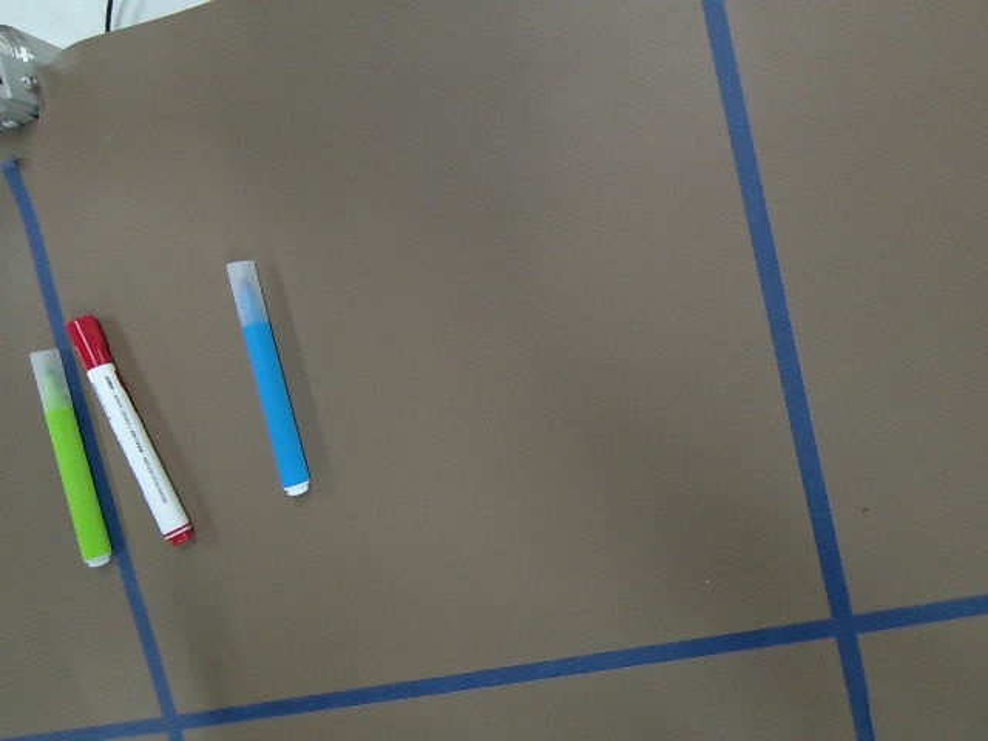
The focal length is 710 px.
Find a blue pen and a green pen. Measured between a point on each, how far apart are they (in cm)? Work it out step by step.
Blue pen: pixel (263, 351), depth ≈ 39.4 cm
Green pen: pixel (47, 362), depth ≈ 42.5 cm
Gap across the image ≈ 14.0 cm
Depth gap = 42.5 - 39.4 = 3.1 cm
Distance = √(gap across the image² + depth gap²) = √(14.0² + 3.1²) = 14.3 cm
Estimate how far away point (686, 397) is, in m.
0.363
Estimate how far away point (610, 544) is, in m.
0.378
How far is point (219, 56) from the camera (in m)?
0.392
